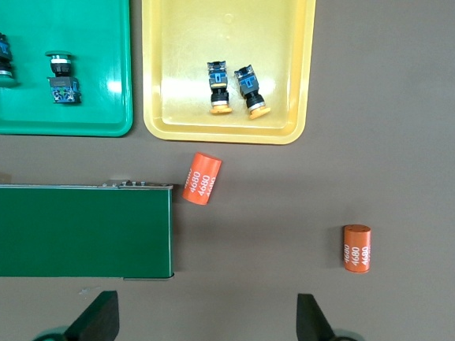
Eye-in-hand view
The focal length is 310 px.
Q1. If a printed copy of the photo were rotated by 180 degrees once, where would the orange cylinder near <357, 234> be, right or left?
A) left
B) right
A1. A

Q2. If the robot turned its wrist camera as little as possible so that the green tray near <89, 29> ended up dead centre, would it turn right or left?
A) left
B) right
A2. A

Q3. If a printed copy of the photo were rotated by 180 degrees once, where would the green tray near <89, 29> be, right or left?
A) right
B) left
A3. A

